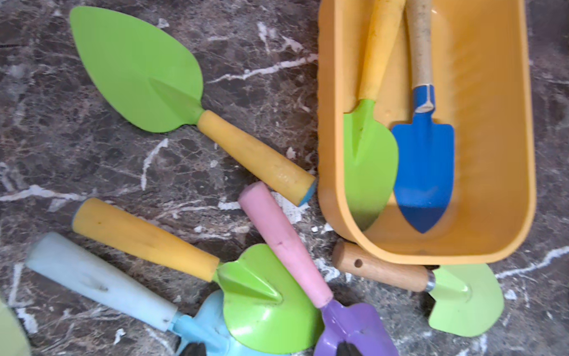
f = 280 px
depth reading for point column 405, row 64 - 28.5 centimeters.
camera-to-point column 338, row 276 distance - 24.6 centimeters.
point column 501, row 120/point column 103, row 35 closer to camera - Point column 103, row 35.
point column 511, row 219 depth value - 22.6 centimeters.
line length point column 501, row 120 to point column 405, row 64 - 9.4 centimeters.
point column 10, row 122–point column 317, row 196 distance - 24.1 centimeters.
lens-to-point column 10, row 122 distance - 19.7 centimeters.
